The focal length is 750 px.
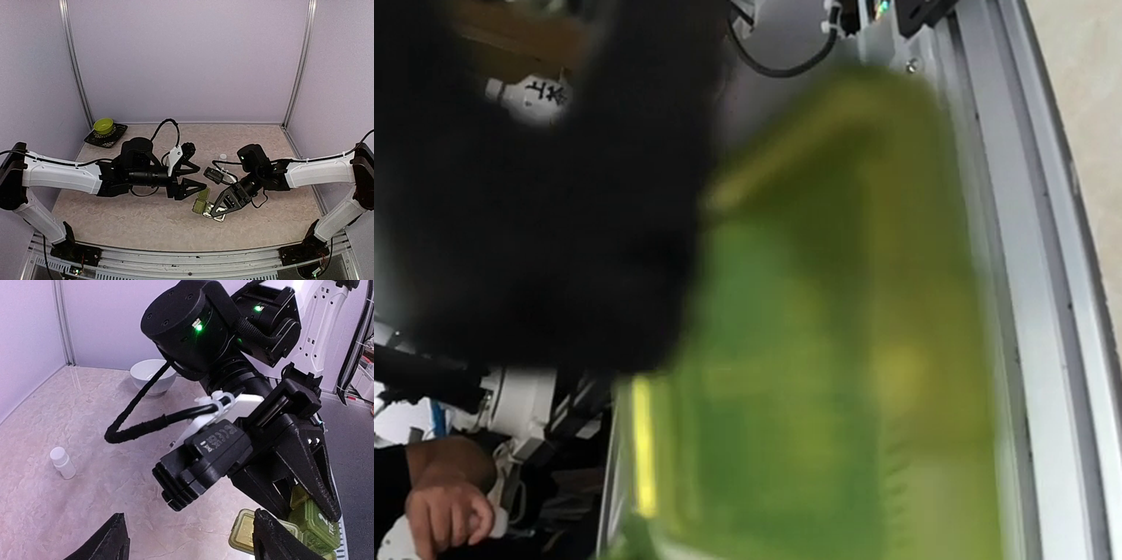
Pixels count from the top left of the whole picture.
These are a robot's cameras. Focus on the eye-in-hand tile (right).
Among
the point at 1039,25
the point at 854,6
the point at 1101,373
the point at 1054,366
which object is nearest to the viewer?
the point at 1101,373

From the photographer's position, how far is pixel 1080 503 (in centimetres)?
24.2

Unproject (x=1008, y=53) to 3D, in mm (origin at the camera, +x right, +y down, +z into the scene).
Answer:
(129, -112, 353)

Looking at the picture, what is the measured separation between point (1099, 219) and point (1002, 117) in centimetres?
8.8

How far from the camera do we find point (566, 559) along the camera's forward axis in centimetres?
95.5

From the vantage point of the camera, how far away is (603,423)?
897mm

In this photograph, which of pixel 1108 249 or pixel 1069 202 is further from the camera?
pixel 1069 202

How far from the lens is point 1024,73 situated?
0.337 m

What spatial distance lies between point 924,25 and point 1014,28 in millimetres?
81

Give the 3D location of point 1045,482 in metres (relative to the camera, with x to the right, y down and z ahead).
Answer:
(0.109, 0.073, 0.259)

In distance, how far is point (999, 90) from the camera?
35.0 centimetres

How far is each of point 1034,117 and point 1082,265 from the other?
8.3 centimetres

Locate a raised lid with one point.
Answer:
(831, 359)

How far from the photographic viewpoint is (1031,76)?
1.088ft

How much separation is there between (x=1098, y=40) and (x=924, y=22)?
142mm

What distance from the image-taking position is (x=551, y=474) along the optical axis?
1.033 m

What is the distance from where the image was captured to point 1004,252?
317 millimetres

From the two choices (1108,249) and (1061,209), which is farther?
(1061,209)
